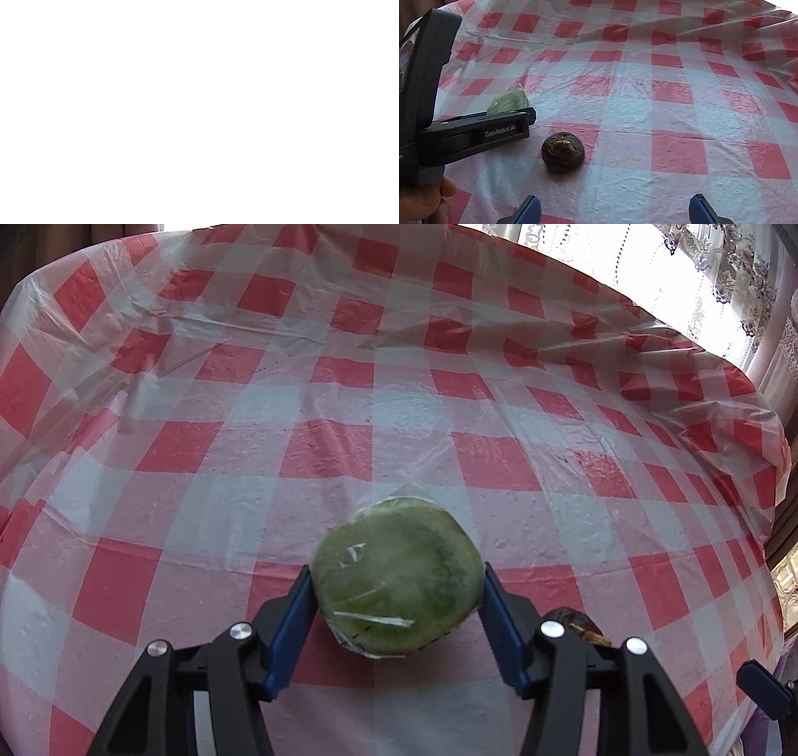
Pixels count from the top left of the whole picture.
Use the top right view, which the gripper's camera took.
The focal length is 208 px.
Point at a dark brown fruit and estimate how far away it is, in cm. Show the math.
Pixel: (562, 153)
Edge pixels: (544, 161), (582, 143)
Apparent size = sqrt((582 - 544)^2 + (161 - 143)^2) = 42 px
Actual size: about 3.8 cm
Depth = focal length * actual size / apparent size = 208 * 3.8 / 42 = 18.8 cm
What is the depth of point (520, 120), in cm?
14.2
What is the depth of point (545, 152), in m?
0.179
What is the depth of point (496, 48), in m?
0.386
